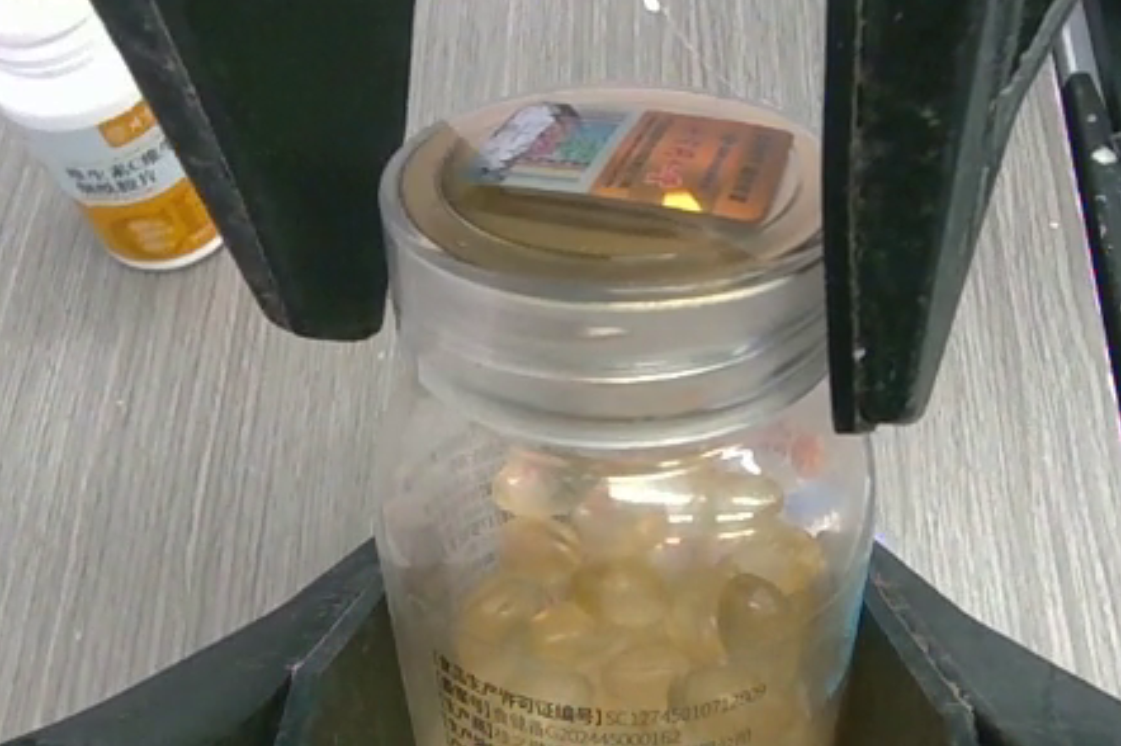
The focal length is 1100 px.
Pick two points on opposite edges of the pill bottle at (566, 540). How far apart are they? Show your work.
Real size ≈ 4.7 cm
Opposite edges: (376, 540), (871, 540)
Size in the image = 871 - 376 = 495 px
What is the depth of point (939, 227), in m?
0.075
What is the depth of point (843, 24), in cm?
6.7
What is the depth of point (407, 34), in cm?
11.1
